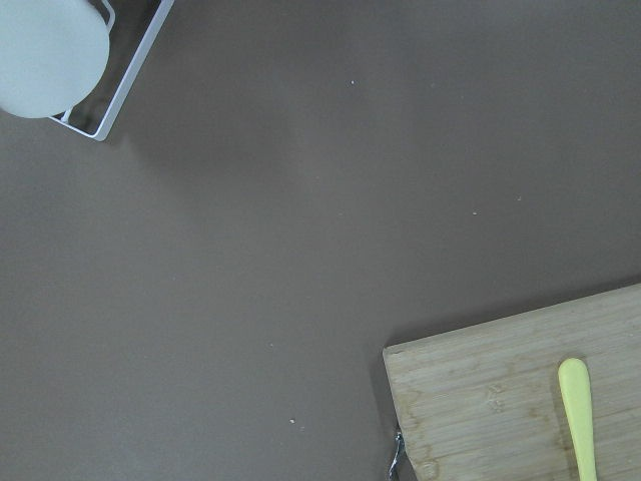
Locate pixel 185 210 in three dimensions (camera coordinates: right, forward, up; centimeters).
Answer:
(-10.2, 35.2, 2.4)

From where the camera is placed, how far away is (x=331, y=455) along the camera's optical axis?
0.359 meters

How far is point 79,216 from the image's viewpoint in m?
0.349

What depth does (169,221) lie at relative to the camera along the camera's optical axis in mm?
351

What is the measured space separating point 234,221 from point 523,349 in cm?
23.5

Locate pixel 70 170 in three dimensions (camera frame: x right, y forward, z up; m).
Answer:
(-0.187, 0.348, 0.054)

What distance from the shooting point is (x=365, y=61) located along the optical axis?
0.352m

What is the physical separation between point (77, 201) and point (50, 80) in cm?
12.8

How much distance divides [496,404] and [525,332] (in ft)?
0.189

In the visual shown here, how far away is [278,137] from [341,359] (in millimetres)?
175

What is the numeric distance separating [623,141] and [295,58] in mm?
260

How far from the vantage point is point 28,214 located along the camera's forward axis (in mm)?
348

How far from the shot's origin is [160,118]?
34.9 centimetres

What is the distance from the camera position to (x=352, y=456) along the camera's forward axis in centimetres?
36.0

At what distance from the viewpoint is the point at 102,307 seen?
1.154ft

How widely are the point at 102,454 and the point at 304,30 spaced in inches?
14.03

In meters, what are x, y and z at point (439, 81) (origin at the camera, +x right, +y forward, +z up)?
(0.090, 0.354, 0.123)

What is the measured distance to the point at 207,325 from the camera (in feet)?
1.163
